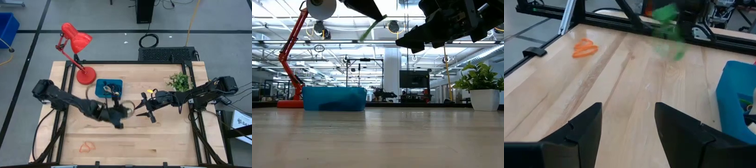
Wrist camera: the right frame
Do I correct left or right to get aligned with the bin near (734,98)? right
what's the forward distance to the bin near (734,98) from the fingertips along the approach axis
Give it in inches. roughly 5.1 inches
